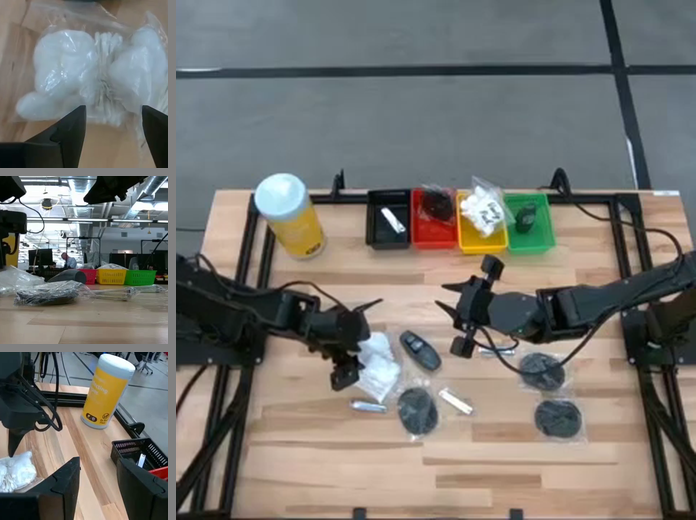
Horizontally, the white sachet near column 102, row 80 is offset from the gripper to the left.
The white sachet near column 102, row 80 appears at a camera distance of 124 mm.
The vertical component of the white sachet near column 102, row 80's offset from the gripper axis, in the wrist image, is 17 mm up.
